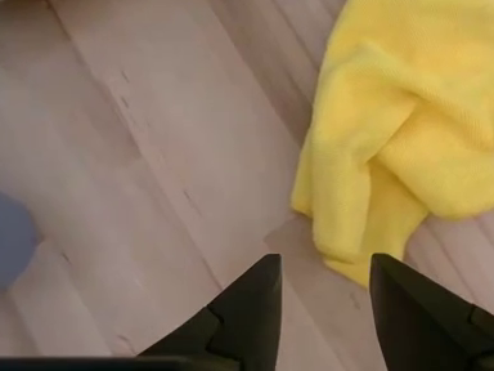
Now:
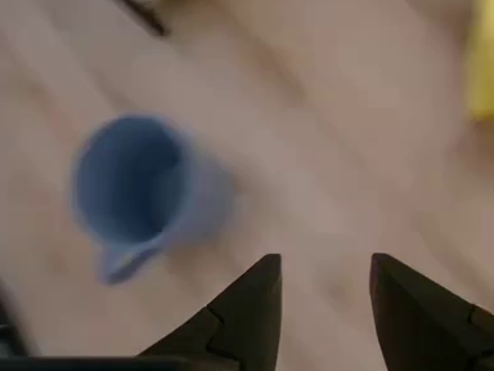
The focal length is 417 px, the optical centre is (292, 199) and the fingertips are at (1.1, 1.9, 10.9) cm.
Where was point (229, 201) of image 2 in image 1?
[28, 249]
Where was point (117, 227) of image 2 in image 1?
out of view
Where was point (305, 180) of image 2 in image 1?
[120, 242]
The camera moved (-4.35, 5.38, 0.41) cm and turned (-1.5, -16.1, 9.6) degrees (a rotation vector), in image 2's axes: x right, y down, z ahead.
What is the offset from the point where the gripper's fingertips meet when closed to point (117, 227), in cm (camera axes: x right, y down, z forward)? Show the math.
Match in image 1: out of view, so can't triangulate
Depth by eye ≈ 28.4 cm
Right of the camera = (x − centre x) × depth ÷ focal length = (117 − 292) × 28.4 ÷ 417 = -11.9 cm
Down from the camera = (y − centre y) × depth ÷ focal length = (227 − 199) × 28.4 ÷ 417 = 1.9 cm
Offset = (right, down, depth) − fingertips = (-11.9, 1.9, 28.4) − (1.1, 1.9, 10.9) = (-13.0, 0.0, 17.5) cm
Between the fingers? no
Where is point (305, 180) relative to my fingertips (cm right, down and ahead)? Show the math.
Match in image 1: (120, 242)
Lens distortion: small
With the camera's turn undone = (120, 242) rotated by (1.5, 16.1, -9.6) degrees = (253, 245)
Parallax in y = 245 − 180 = 65 px
Pixels from centre = 245 − 199 = 46 px
Depth = (focal length × move down − pixels from centre × move ahead) ÷ parallax = (417 × 5.38 − 46 × 0.41) ÷ 65 = (2243.46 − 18.86) ÷ 65 = 2224.6 ÷ 65 = 34.2 cm
Right of the camera = (x − centre x) × depth ÷ focal length = (305 − 292) × 34.2 ÷ 417 = 1.1 cm
Down from the camera = (y − centre y) × depth ÷ focal length = (180 − 199) × 34.2 ÷ 417 = -1.6 cm
Offset = (right, down, depth) − fingertips = (1.1, -1.6, 34.2) − (1.1, 1.9, 10.9) = (0.0, -3.5, 23.3) cm
Between the fingers? no
